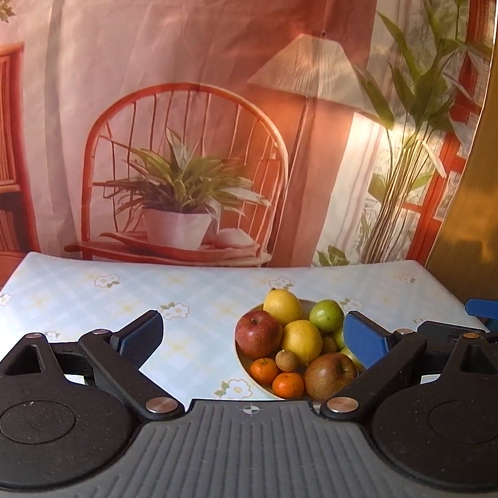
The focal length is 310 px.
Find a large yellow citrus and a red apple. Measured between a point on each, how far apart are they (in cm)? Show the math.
Large yellow citrus: at (302, 337), depth ≈ 37.0 cm
Red apple: at (258, 332), depth ≈ 36.1 cm
Difference in the image plane ≈ 5.6 cm
Depth difference = 37.0 − 36.1 = 0.9 cm
Distance = √(difference in the image plane² + depth difference²) = √(5.6² + 0.9²) = 5.7 cm
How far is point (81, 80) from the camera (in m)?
0.425
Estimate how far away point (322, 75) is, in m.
0.505
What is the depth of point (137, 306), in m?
0.442
